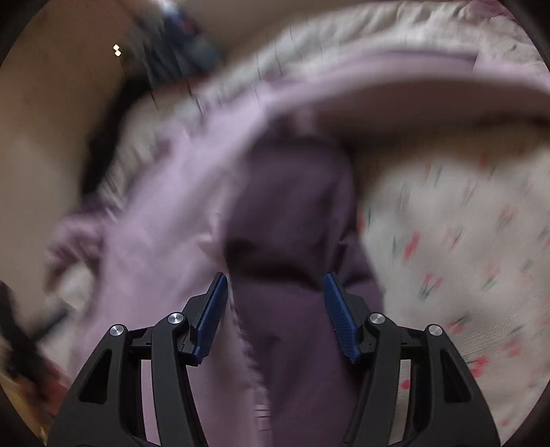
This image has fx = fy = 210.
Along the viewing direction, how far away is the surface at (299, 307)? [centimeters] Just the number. 10.9
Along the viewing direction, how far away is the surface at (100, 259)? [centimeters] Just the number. 33.5
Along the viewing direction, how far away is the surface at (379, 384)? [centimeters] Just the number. 4.2
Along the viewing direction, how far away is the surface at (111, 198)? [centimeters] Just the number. 59.6
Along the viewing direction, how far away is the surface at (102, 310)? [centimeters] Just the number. 22.2
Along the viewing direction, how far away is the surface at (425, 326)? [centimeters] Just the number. 8.1
